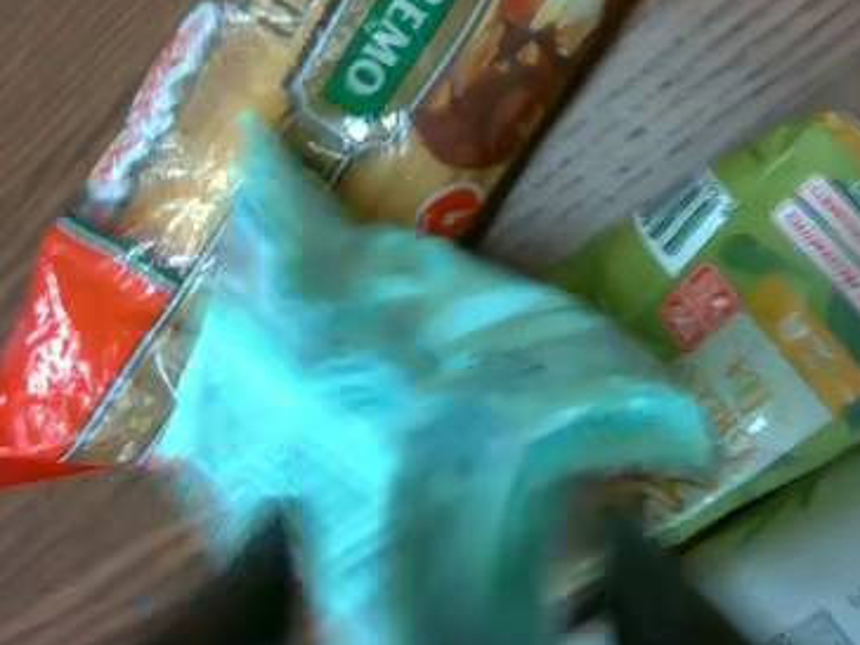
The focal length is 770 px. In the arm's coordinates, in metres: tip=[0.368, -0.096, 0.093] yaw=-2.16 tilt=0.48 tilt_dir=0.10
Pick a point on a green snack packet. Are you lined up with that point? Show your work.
Green snack packet: at (802, 277)
Spot straight below the gripper: (577, 378)
Error right in the image ≈ 0.045 m
Error up in the image ≈ 0.029 m
Image right, in the arm's axes = (cos(yaw), sin(yaw)) = (cos(-2.16), sin(-2.16)) = (-0.556, -0.831)
Image up, in the arm's axes = (-sin(yaw), cos(yaw)) = (0.831, -0.556)
Move = error right * image right + error up * image up = 0.045 * (-0.556, -0.831) + 0.029 * (0.831, -0.556) = (-0.001, -0.054) m
New position = tip + move = (0.368, -0.096) + (-0.001, -0.054) = (0.367, -0.150) m
Distance to move = sqrt((-0.001)^2 + (-0.054)^2) = 0.054 m
Lined up (within 0.02 m)? 0.054 >= 0.02, so no
